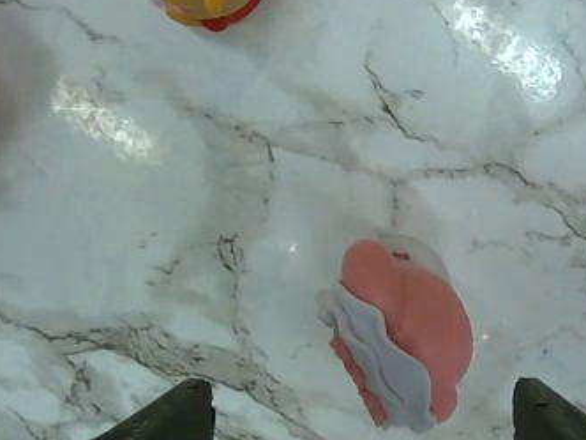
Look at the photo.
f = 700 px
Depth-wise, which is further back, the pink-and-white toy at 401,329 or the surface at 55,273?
surface at 55,273

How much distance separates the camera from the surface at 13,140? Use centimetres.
22.7

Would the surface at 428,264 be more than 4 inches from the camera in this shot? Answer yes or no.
yes

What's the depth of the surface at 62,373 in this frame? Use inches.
9.8

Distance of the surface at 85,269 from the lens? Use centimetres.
23.7

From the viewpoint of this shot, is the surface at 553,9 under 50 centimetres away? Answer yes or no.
yes

